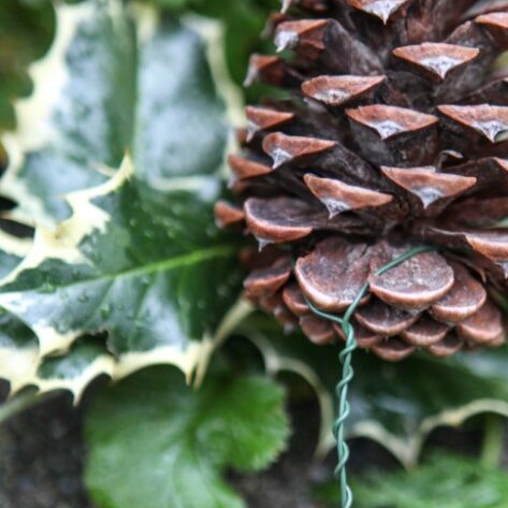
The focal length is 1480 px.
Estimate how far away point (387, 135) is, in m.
0.262
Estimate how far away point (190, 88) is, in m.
0.318
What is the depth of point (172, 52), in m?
0.320
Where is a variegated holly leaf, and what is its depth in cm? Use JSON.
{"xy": [415, 389], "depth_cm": 31.1}
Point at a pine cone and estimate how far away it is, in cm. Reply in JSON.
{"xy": [406, 125], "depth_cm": 26.3}
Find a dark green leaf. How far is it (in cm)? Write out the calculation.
Location: (179, 451)
Opposite edges: (91, 493), (280, 401)
Size in pixels = √((280 - 91)² + (493 - 401)²) = 210 px
Actual size ≈ 4.2 cm
Distance = focal length × actual size / size in pixels = 1480 × 4.2 / 210 = 29.6 cm
